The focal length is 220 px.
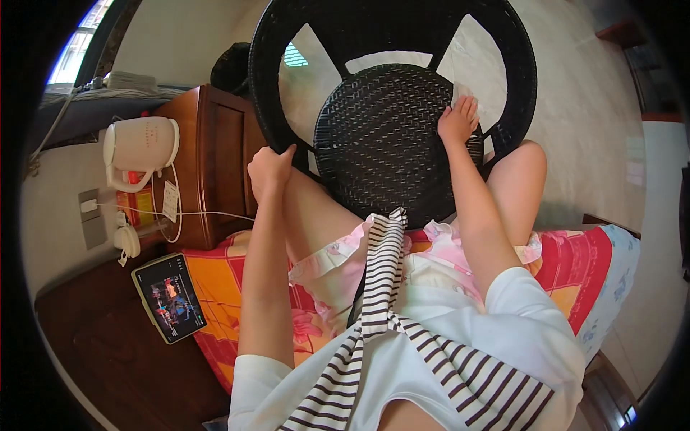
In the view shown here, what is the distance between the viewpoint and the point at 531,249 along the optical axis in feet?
1.130

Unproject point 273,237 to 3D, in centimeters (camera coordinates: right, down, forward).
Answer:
(-12.9, 2.8, 31.5)

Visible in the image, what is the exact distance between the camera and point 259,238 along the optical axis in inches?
11.94

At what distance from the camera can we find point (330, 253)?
39.3cm

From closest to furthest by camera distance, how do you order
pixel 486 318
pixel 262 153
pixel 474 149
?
pixel 486 318, pixel 262 153, pixel 474 149

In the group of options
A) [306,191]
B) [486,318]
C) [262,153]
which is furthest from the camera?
[306,191]

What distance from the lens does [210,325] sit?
0.592 m

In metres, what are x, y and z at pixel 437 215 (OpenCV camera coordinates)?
(0.194, -0.006, 0.529)

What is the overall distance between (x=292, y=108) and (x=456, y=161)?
0.816 metres

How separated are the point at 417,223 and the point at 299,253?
0.293 meters

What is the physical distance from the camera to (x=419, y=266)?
0.375m

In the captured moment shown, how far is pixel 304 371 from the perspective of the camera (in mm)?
197

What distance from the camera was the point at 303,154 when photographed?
0.488 metres

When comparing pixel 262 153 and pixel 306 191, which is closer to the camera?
pixel 262 153

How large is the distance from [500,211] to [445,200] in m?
0.173

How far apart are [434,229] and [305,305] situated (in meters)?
0.365

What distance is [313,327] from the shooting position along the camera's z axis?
543mm

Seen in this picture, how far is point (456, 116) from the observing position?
0.434 meters

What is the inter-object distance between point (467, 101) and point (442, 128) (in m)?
0.121

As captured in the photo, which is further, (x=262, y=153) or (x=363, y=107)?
(x=363, y=107)

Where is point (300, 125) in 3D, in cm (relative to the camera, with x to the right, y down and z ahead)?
(-25.6, -40.8, 89.2)

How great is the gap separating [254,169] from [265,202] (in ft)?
0.300

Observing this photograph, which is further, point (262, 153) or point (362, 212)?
point (362, 212)
